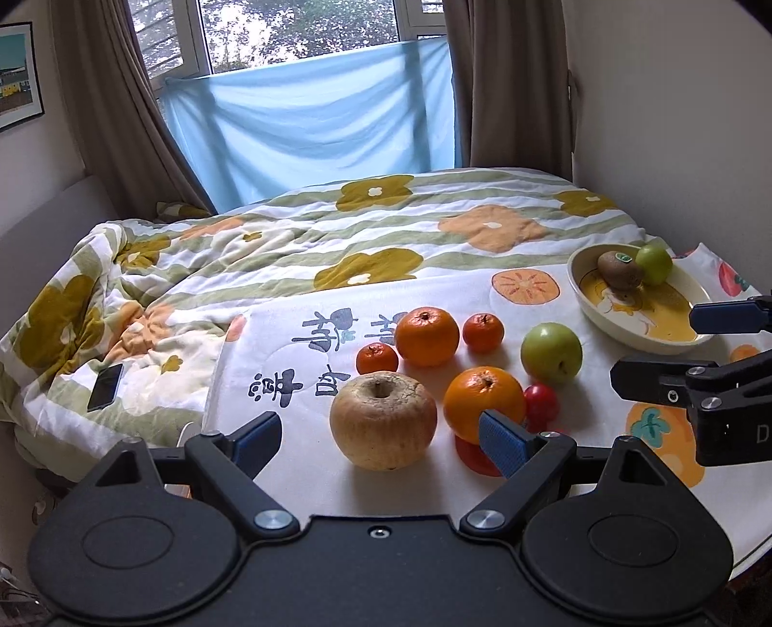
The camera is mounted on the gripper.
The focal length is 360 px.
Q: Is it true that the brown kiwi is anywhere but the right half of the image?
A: No.
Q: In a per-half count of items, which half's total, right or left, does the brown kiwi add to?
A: Right.
